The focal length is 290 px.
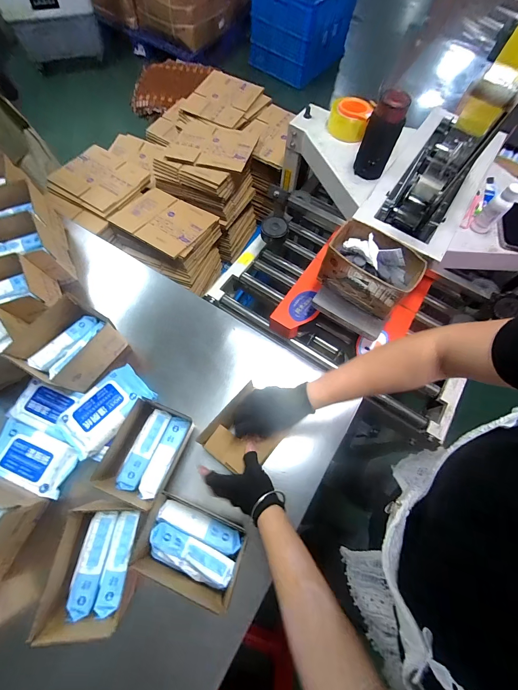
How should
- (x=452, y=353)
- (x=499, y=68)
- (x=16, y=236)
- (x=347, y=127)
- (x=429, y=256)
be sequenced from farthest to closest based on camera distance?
(x=347, y=127)
(x=16, y=236)
(x=429, y=256)
(x=499, y=68)
(x=452, y=353)

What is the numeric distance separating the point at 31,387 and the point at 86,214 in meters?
0.593

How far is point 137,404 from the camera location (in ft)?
1.779

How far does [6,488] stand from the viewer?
1.815 ft

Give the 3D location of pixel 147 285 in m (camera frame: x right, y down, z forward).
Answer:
(-0.299, -0.158, 0.778)

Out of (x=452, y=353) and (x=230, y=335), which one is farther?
(x=230, y=335)

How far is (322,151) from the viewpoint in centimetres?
81.0

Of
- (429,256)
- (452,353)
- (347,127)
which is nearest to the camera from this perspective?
(452,353)

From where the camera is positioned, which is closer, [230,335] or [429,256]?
[429,256]

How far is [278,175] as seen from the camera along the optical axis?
1061 mm

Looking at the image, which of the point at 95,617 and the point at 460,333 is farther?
the point at 95,617

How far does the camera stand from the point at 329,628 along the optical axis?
0.316 m

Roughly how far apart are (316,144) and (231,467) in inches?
33.94

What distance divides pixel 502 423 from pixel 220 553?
467 millimetres

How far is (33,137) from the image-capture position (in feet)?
3.657

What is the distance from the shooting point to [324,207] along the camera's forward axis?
1.031 metres

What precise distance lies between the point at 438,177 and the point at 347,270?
1.291 ft

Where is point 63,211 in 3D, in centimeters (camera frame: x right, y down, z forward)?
(-64.7, -44.3, 96.7)

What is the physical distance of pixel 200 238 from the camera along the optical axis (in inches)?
36.57

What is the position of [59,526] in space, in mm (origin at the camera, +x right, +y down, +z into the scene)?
(-423, 385, 617)

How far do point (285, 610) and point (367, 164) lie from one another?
3.016 feet

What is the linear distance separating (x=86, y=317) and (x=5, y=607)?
612 millimetres

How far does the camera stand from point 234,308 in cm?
81.9
